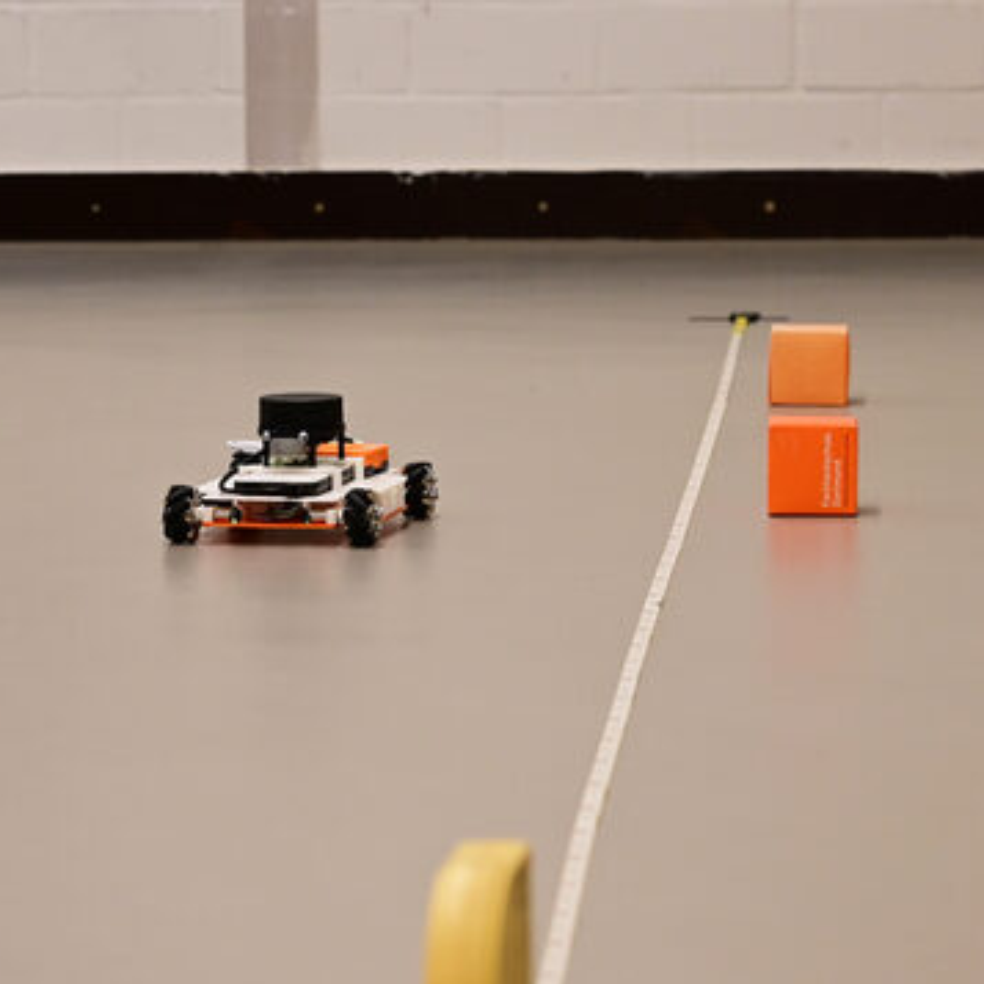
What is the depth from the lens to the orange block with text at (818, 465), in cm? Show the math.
Edges: (813, 413), (813, 517)
Physical size parallel to the image plane: about 15.3 cm
Size in the image = 517 - 413 = 104 px
Focal length: about 5520 px
Depth = focal length * physical size / size in the image = 5520 * 15.3 / 104 = 812.1 cm
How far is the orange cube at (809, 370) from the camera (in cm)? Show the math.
Edges: (810, 323), (810, 408)
Physical size parallel to the image plane: about 15.7 cm
Size in the image = 408 - 323 = 85 px
Depth = focal length * physical size / size in the image = 5520 * 15.7 / 85 = 1019.6 cm
